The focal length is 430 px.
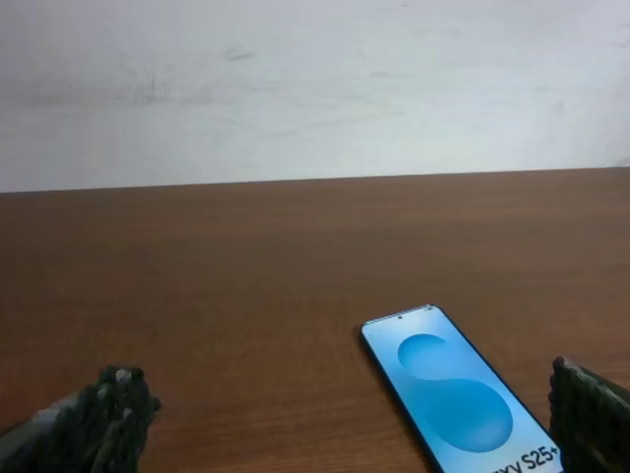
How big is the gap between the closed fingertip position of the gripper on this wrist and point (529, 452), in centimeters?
22.0

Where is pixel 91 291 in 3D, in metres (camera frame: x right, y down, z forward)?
(-0.214, 0.053, 0.428)

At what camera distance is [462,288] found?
40.4 cm

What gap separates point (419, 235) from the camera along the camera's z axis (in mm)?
493

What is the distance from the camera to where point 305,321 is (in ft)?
1.228

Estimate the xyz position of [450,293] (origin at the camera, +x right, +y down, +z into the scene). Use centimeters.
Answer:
(13.0, 5.5, 39.7)

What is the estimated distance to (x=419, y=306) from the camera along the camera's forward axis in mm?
370

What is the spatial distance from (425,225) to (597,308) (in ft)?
0.681

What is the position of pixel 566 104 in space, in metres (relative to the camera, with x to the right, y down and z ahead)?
(0.367, -0.193, 0.590)

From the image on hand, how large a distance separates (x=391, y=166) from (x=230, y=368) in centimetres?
40.6

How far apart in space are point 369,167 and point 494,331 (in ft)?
1.134

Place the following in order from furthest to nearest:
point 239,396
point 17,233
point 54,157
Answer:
point 54,157 → point 17,233 → point 239,396

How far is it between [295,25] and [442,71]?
204mm

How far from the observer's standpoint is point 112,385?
0.086m

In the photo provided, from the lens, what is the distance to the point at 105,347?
0.359m

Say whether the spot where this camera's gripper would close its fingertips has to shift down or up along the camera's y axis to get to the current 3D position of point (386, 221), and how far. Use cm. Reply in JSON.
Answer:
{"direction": "up", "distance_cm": 5.3}

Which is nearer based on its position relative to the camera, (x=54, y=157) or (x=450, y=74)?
(x=450, y=74)

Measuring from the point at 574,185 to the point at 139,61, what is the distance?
623 mm

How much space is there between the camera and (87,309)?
403 millimetres

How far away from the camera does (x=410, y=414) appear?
0.279m

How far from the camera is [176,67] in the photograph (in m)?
0.560

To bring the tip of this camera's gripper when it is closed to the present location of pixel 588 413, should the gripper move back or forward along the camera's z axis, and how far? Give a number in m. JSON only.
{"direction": "back", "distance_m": 0.018}

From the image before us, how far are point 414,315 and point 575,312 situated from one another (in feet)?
0.497

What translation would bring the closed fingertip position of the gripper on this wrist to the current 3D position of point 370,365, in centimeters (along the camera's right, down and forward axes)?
(3.6, 6.6, 23.1)

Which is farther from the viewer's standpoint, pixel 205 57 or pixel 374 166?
pixel 374 166

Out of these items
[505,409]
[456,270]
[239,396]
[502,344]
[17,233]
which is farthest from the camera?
[17,233]
